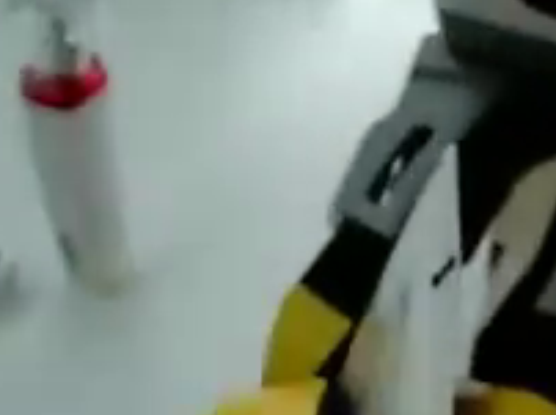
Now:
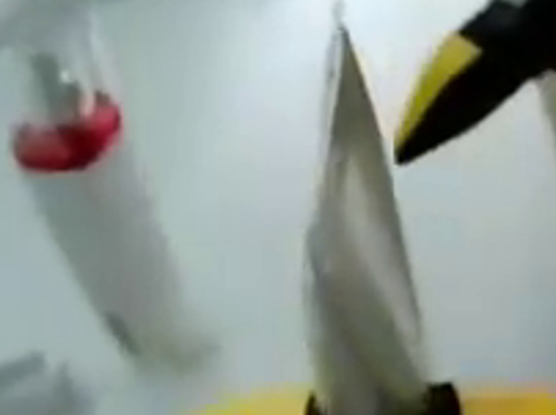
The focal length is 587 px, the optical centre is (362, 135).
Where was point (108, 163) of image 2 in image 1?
[91, 114]
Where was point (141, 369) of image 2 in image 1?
[76, 281]
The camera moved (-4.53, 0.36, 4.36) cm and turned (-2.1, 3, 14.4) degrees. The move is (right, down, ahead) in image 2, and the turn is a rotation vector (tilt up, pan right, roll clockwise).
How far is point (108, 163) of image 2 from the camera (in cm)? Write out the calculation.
Same point in image 1: (91, 114)
Lens distortion: too large to triangulate
Depth by eye ≈ 19.2 cm
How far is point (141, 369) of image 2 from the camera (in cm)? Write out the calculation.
Same point in image 1: (76, 281)
Lens distortion: too large to triangulate
Depth by eye ≈ 25.1 cm
